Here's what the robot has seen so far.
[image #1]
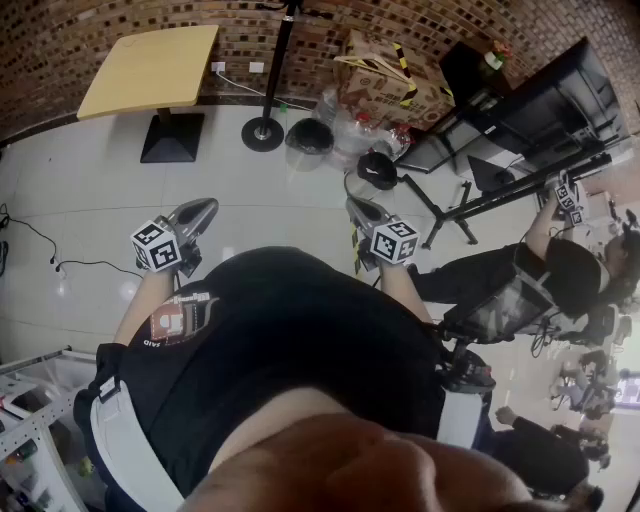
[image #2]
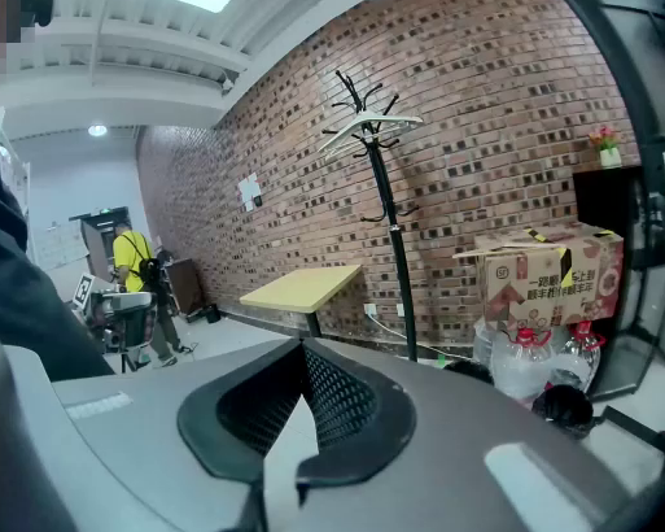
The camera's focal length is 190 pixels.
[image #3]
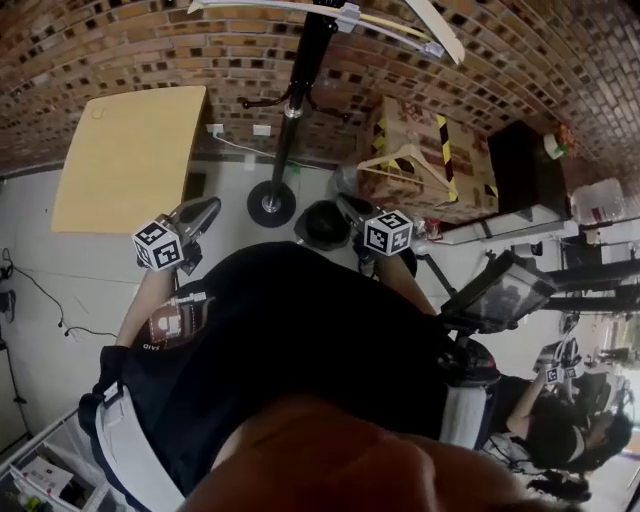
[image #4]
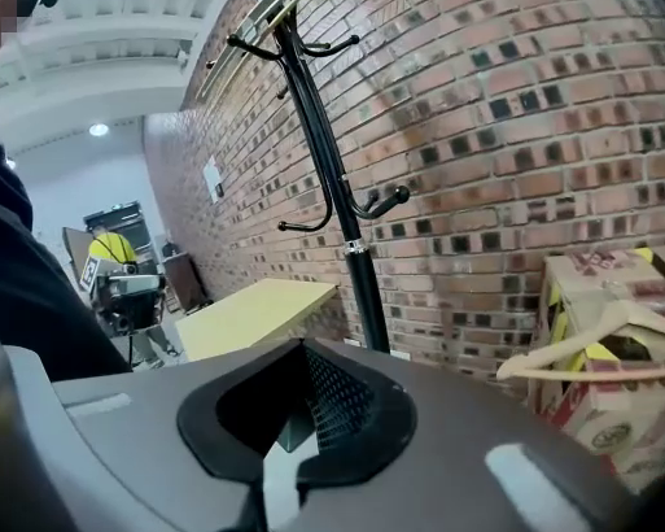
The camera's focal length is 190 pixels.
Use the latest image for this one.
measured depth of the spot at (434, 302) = 2.0 feet.
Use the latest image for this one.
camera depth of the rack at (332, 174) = 1.0 feet.
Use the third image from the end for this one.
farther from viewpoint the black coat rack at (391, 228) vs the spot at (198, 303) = The spot at (198, 303).
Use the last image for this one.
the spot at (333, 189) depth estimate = 1.0 feet.
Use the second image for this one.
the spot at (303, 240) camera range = 5.0 feet.
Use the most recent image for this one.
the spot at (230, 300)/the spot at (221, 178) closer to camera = The spot at (230, 300).
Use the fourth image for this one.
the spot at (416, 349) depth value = 2.4 feet.
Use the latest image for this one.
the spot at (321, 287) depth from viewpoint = 2.8 feet.
